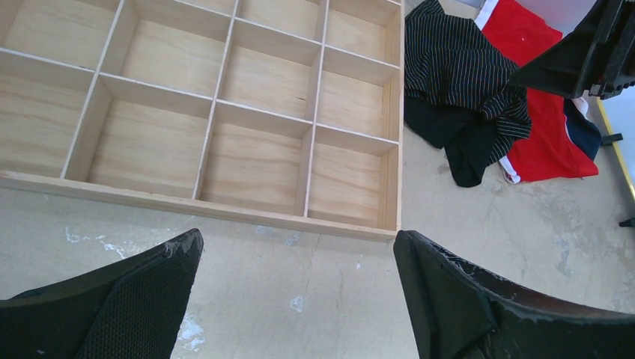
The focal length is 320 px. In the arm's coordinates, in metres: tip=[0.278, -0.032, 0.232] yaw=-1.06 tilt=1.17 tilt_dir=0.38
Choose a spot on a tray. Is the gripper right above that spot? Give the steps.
Tray: pixel (225, 209)
Where the gripper would land: (253, 266)
Offset right in the image ≈ -0.036 m
Offset up in the image ≈ 0.049 m
Image right, in the arm's axes = (cos(yaw), sin(yaw)) = (cos(-1.06), sin(-1.06)) = (0.489, -0.872)
Image up, in the arm's axes = (-sin(yaw), cos(yaw)) = (0.872, 0.489)
Move = offset right × image right + offset up × image up = -0.036 × (0.489, -0.872) + 0.049 × (0.872, 0.489) = (0.025, 0.055) m
New position = tip + move = (0.278, -0.032) + (0.025, 0.055) = (0.303, 0.023) m
Distance to move = √(0.025² + 0.055²) = 0.060 m
Lined up (within 0.02 m)? 0.060 ≥ 0.02, so no
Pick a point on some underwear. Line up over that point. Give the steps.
Underwear: pixel (457, 82)
Where the gripper would land: (253, 266)
Offset right in the image ≈ 0.250 m
Offset up in the image ≈ 0.243 m
Image right, in the arm's axes = (cos(yaw), sin(yaw)) = (cos(-1.06), sin(-1.06)) = (0.489, -0.872)
Image up, in the arm's axes = (-sin(yaw), cos(yaw)) = (0.872, 0.489)
Move = offset right × image right + offset up × image up = 0.250 × (0.489, -0.872) + 0.243 × (0.872, 0.489) = (0.334, -0.099) m
New position = tip + move = (0.278, -0.032) + (0.334, -0.099) = (0.612, -0.131) m
Distance to move = √(0.334² + (-0.099)²) = 0.348 m
Lined up before moving (within 0.02 m)? 0.348 ≥ 0.02, so no
